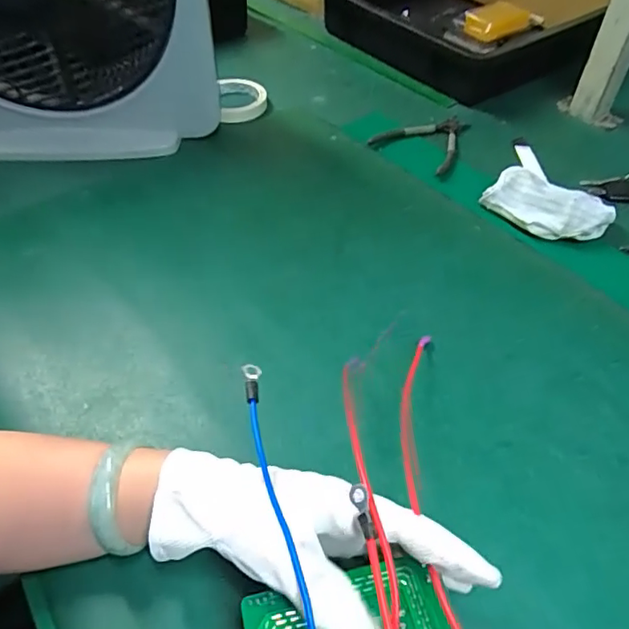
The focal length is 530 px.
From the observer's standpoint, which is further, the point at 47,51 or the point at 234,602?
the point at 47,51

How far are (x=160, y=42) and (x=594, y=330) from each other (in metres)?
0.55

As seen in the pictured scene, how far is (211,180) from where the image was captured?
2.054ft

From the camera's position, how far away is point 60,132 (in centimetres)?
63.6

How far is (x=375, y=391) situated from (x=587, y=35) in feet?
2.03

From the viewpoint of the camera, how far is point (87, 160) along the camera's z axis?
64.0cm

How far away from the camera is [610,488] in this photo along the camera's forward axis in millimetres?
388

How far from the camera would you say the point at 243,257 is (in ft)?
1.76

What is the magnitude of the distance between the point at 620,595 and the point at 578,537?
3.9 centimetres

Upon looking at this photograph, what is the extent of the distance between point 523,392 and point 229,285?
28.4cm

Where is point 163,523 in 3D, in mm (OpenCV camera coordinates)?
(-85, 117, 298)

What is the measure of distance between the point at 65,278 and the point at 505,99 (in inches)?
25.58

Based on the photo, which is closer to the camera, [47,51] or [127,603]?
[127,603]

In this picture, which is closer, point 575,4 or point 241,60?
point 241,60

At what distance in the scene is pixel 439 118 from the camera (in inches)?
28.32

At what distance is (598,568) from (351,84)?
0.66 meters

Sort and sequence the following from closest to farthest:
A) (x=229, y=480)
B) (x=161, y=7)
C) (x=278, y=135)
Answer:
(x=229, y=480), (x=161, y=7), (x=278, y=135)

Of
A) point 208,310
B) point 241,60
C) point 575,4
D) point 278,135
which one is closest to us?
point 208,310

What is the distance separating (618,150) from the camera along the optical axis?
0.72m

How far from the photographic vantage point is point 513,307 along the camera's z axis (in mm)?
498

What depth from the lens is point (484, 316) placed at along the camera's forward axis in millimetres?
487

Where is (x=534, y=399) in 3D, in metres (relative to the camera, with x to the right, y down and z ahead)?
(0.182, 0.070, 0.437)

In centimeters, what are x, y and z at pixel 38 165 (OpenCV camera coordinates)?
(-33.3, -17.9, 63.9)
